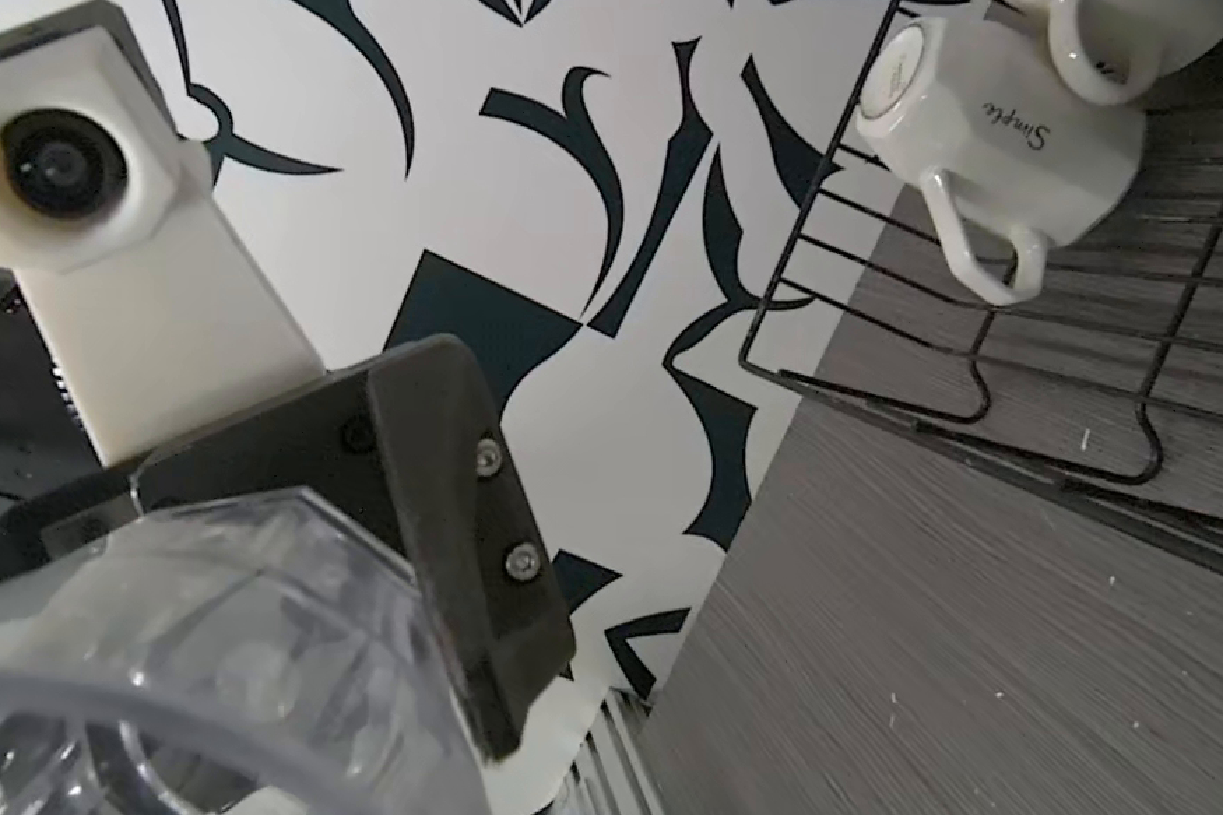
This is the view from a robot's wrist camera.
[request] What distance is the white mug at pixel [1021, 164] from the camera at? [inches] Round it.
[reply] roughly 17 in
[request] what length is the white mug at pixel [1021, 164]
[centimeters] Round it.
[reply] roughly 12 cm
